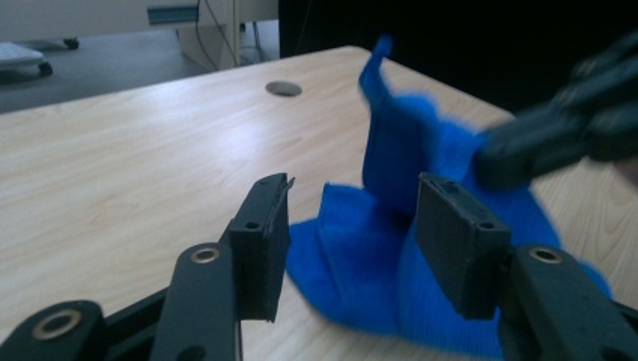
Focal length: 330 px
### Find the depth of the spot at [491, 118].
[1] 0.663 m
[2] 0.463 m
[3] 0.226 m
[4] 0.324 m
[2]

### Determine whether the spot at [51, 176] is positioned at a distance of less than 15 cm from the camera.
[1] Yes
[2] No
[2]

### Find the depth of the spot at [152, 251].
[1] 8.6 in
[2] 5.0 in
[1]

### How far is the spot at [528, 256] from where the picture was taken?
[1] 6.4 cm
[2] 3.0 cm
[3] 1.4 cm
[1]

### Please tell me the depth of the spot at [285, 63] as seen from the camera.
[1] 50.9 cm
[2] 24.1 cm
[1]

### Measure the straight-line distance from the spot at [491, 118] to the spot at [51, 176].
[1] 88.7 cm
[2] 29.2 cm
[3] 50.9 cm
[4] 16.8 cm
[3]

